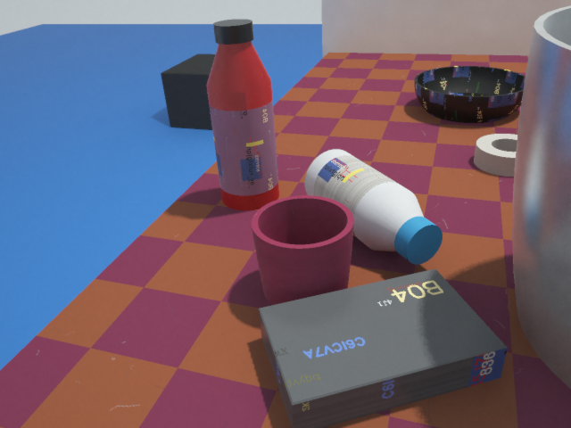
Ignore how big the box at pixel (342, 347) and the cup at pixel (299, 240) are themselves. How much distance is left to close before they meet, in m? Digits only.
0.007
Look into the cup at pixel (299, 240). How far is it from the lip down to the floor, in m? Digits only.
0.051
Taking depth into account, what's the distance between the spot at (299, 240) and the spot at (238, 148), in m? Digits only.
0.101
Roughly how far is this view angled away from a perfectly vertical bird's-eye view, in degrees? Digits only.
60
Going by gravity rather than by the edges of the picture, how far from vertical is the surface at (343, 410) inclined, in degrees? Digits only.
0
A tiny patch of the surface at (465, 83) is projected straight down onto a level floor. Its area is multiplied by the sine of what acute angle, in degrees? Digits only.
27
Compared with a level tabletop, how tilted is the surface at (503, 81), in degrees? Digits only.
73
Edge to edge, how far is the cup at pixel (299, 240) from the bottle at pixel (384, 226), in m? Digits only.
0.020
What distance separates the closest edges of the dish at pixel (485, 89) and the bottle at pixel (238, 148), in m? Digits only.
0.237
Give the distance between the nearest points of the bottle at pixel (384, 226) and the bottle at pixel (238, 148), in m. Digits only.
0.032
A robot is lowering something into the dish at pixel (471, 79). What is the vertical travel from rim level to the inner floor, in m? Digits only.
0.032
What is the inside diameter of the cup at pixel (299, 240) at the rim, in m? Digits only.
0.056
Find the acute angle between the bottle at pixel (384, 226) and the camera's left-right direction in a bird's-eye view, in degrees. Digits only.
63
